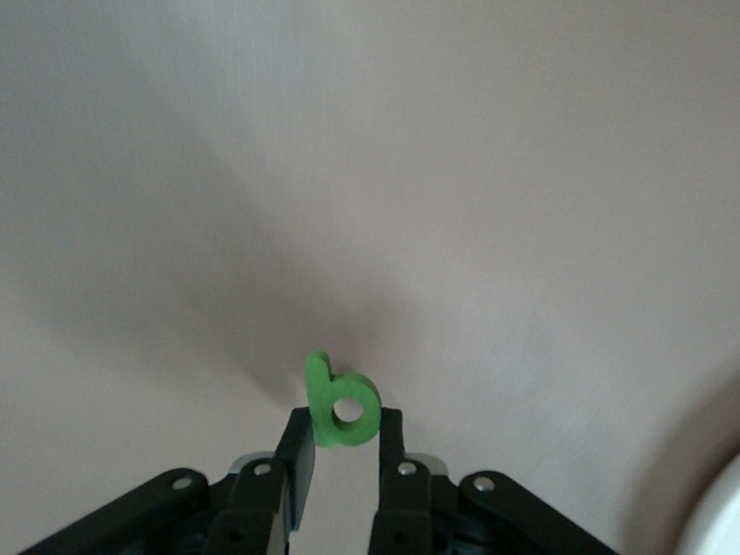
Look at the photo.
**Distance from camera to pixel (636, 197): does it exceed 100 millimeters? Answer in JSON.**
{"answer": true}

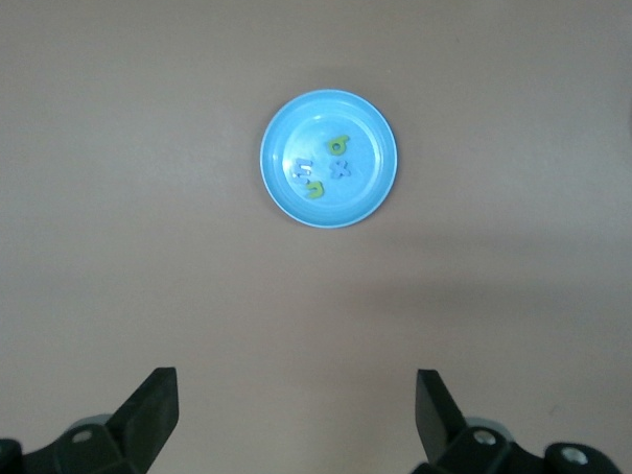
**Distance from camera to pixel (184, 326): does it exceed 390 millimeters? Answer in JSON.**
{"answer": true}

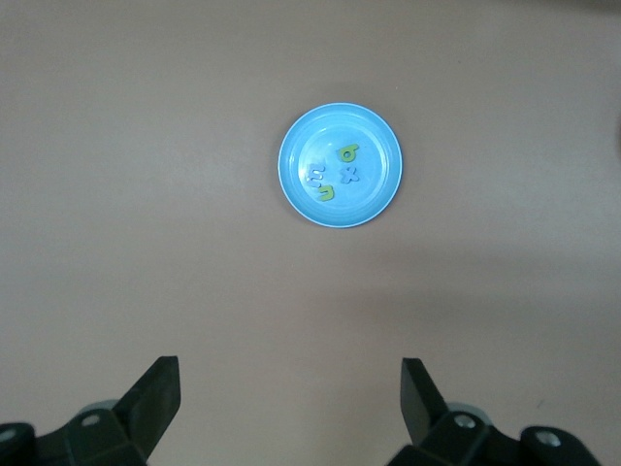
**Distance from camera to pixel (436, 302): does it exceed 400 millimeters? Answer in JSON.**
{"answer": true}

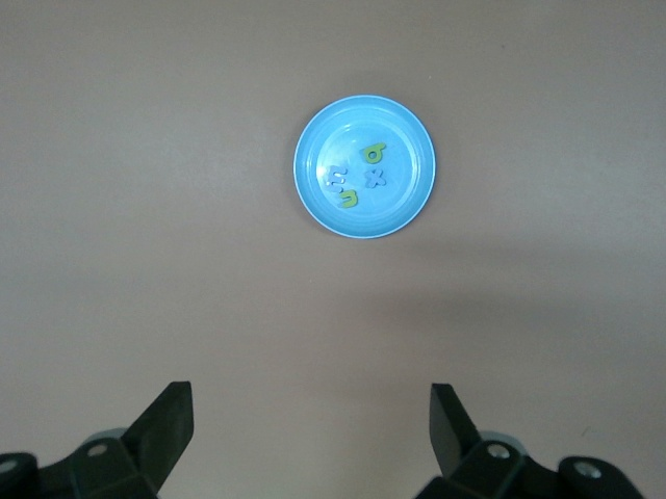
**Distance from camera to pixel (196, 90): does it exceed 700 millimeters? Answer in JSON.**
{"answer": false}

